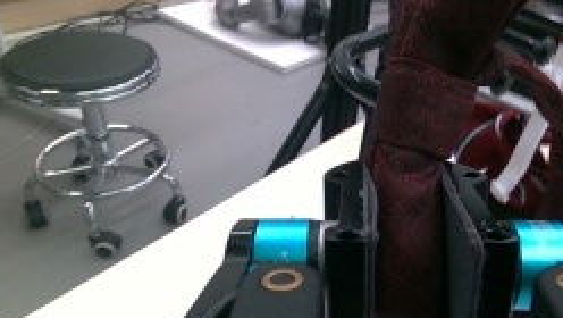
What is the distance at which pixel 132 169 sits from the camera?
135.9cm

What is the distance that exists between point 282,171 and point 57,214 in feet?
3.50

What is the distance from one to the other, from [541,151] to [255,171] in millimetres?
1261

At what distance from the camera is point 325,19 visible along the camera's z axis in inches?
87.57

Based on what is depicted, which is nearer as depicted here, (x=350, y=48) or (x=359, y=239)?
(x=359, y=239)

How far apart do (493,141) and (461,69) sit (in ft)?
0.88

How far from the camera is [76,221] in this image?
52.80 inches

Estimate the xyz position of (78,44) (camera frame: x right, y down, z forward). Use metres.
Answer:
(-0.452, -0.258, 1.204)

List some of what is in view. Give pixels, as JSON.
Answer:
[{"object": "rack", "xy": [362, 57]}]

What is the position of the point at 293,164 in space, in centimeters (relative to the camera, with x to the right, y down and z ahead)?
(1.4, 0.6, 48.3)

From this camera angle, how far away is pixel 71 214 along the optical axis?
1.36 metres

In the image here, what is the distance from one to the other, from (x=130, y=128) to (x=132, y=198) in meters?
0.20

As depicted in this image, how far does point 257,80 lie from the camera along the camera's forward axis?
6.744ft

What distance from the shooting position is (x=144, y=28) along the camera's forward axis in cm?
247.1

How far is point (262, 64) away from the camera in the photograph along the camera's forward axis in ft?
7.12

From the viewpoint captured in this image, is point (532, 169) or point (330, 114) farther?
point (330, 114)

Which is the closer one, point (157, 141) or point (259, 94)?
point (157, 141)

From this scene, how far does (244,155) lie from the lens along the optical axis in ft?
5.32
